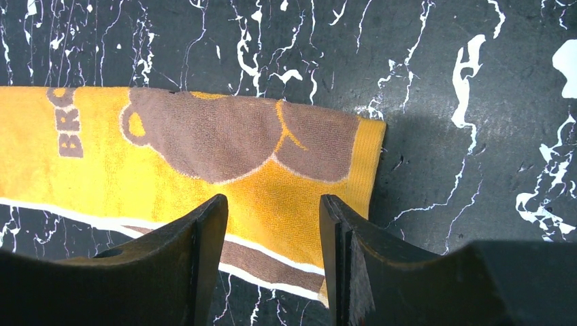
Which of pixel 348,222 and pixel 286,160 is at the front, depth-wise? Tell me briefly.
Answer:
Measured from the camera, the closer of pixel 348,222 and pixel 286,160 is pixel 348,222.
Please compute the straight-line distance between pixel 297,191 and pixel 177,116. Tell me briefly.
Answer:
The distance separating pixel 297,191 and pixel 177,116 is roughly 112 millimetres.
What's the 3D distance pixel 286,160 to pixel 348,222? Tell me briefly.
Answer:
Going straight from pixel 286,160 to pixel 348,222 covers 104 millimetres.
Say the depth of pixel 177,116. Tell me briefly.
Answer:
Pixel 177,116 sits 230 millimetres from the camera.
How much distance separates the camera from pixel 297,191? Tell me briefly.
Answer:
The z-distance from the camera to pixel 297,191 is 200 millimetres.
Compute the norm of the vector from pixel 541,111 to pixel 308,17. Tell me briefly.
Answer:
The direct distance between pixel 541,111 and pixel 308,17 works out to 147 millimetres.
